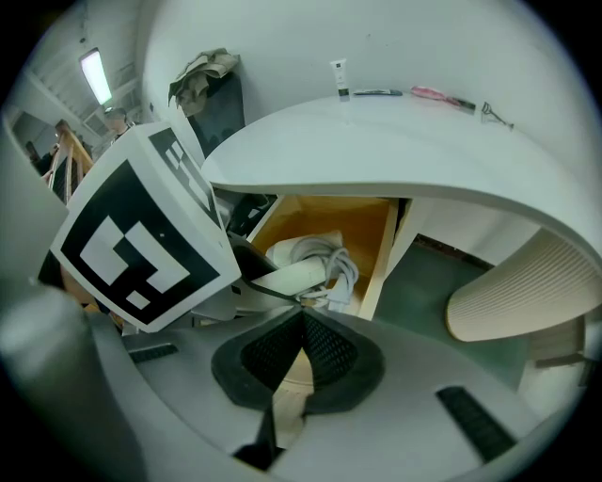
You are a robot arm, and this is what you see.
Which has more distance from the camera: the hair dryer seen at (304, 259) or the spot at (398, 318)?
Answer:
That's the spot at (398, 318).
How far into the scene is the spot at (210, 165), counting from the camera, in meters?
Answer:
It's 0.156 m away.
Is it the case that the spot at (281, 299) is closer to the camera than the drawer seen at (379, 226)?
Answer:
Yes.
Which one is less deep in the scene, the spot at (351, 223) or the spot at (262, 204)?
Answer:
The spot at (351, 223) is nearer.
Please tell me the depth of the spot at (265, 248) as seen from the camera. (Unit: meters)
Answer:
Roughly 0.260 m.
